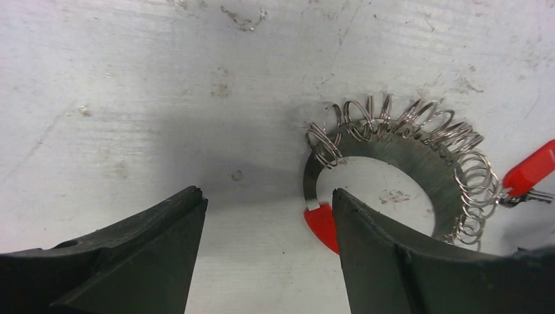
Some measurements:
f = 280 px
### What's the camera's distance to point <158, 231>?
That's 92 millimeters.

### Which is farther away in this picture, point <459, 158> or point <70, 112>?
The farther one is point <459, 158>.

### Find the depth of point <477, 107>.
Its depth is about 163 millimeters.

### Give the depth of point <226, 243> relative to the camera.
Maybe 173 millimeters.

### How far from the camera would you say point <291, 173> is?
Depth: 160 millimeters.

